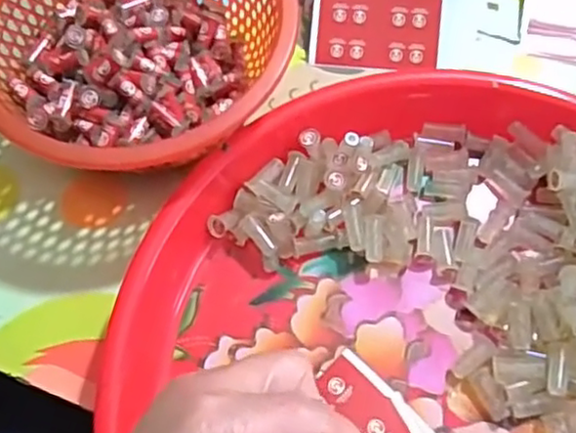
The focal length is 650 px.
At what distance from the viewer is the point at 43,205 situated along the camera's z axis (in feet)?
1.253

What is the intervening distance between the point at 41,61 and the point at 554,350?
314 millimetres

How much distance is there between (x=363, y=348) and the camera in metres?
0.342

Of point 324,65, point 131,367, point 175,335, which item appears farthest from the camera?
point 324,65

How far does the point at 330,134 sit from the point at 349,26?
8.6cm

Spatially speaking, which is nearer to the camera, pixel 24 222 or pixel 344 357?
pixel 344 357

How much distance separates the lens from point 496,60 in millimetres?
418

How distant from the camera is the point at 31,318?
0.354 m

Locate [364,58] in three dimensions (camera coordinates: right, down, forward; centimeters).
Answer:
(4.9, -10.2, 41.5)

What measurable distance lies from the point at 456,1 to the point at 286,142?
0.150 metres

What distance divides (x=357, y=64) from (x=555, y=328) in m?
0.194

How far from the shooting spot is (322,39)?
0.415 metres

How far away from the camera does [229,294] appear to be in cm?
35.5

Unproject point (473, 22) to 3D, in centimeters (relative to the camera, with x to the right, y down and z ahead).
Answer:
(11.9, -12.5, 41.5)

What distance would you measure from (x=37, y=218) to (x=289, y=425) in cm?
21.9

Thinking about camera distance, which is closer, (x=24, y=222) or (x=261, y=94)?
(x=261, y=94)

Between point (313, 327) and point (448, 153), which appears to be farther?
point (448, 153)

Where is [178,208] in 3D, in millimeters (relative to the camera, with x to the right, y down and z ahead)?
(-56, -4, 335)

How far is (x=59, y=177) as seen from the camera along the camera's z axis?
15.06 inches

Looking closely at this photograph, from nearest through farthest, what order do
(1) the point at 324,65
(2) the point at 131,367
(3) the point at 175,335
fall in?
(2) the point at 131,367 → (3) the point at 175,335 → (1) the point at 324,65

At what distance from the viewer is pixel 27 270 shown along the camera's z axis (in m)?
0.365

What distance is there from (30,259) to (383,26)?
0.842 ft

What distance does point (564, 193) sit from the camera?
35.3 cm
